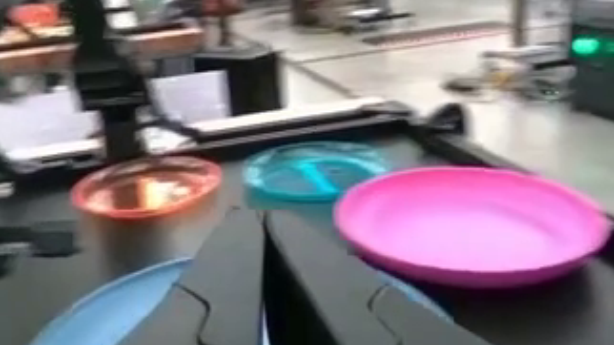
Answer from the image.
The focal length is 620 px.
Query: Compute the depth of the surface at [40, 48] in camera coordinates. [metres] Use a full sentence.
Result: The distance between the lens and the surface at [40, 48] is 1.793 metres.
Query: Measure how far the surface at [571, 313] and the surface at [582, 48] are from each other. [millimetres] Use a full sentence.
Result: Between the surface at [571, 313] and the surface at [582, 48], the distance is 3338 millimetres.
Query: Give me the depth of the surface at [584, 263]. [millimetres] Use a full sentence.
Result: Measured from the camera, the surface at [584, 263] is 485 millimetres away.
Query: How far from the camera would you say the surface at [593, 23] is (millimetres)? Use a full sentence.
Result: From where the picture was taken, the surface at [593, 23] is about 3342 millimetres away.
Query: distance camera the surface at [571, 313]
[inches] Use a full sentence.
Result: The camera is separated from the surface at [571, 313] by 17.0 inches.
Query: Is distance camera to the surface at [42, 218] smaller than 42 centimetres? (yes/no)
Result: No
